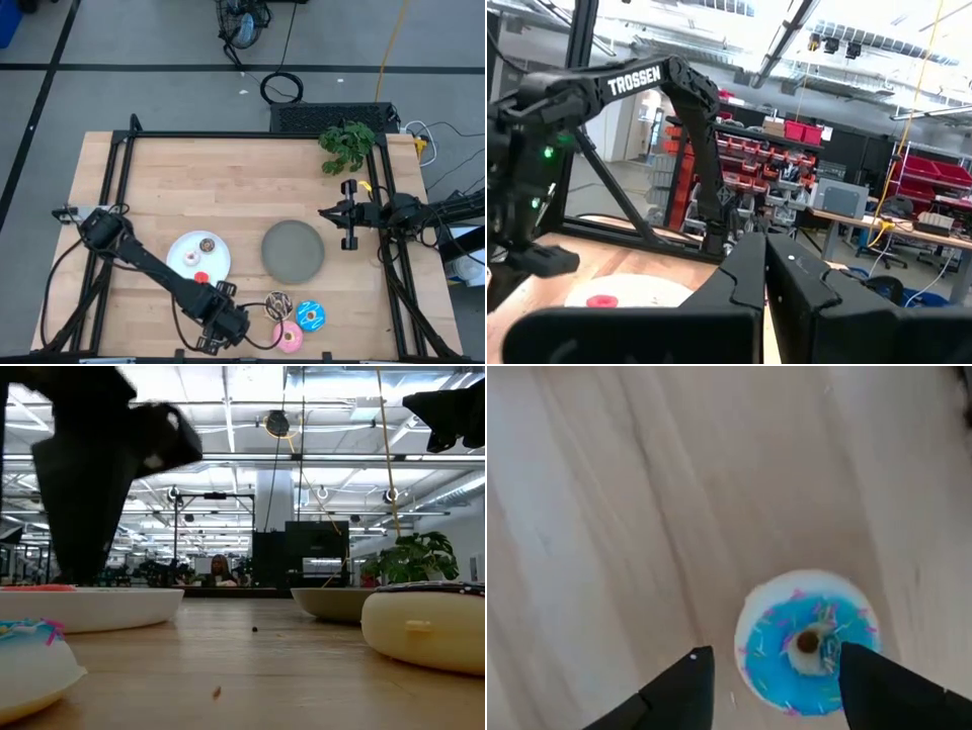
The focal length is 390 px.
Counting only the direction the gripper points, the small blue sprinkled donut at [806, 658] is ahead of the jaw tips by 1.5 cm.
The up/down offset of the small blue sprinkled donut at [806, 658] from the tool axis, in the gripper frame, is 1.0 cm down.
Measured left/right from the fingertips, the small blue sprinkled donut at [806, 658] sits 1.2 cm to the right.
